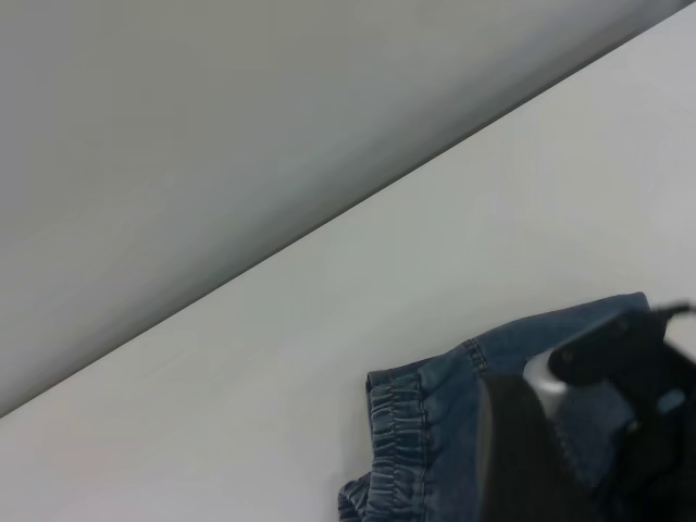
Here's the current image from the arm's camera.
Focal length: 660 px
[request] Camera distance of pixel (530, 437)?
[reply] approximately 0.099 metres
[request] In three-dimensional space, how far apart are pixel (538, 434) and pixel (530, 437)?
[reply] approximately 0.002 metres
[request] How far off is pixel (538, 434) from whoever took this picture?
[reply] approximately 0.100 metres
